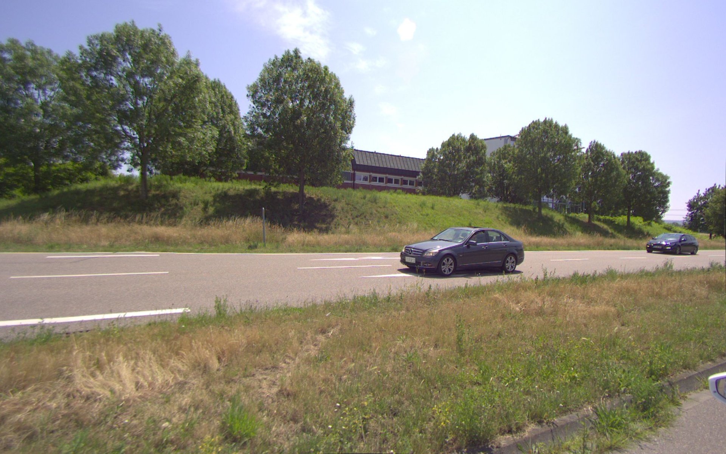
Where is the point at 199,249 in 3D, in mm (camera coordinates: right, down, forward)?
(-6327, 721, 14137)

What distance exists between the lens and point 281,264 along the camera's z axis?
36.0 feet

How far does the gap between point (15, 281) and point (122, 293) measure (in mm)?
2455

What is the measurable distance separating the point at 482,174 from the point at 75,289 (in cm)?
4346

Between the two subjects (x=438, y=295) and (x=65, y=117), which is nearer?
(x=438, y=295)

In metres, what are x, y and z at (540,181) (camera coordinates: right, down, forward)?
(18.13, -4.80, 38.66)

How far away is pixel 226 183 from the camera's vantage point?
90.9 feet

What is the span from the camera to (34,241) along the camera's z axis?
44.1 ft

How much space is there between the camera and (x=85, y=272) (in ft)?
27.9

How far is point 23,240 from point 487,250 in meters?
16.3

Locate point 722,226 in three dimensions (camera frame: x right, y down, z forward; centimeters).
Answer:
(4823, -36, 5035)

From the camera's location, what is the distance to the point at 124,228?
15.2m

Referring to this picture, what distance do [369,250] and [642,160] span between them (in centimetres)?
4900

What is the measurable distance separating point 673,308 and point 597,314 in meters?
1.79

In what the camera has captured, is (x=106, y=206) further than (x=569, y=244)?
No

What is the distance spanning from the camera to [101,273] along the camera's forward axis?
8.52 metres

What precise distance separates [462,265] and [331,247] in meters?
6.69

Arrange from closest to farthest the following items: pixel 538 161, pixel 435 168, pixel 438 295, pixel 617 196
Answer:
pixel 438 295 < pixel 538 161 < pixel 435 168 < pixel 617 196

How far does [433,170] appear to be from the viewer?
46825mm

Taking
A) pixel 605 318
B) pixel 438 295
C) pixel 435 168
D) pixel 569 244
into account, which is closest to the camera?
pixel 605 318

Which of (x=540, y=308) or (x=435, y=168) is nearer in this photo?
(x=540, y=308)

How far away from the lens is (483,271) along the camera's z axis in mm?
11527

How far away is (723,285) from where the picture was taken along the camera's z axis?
8.78m
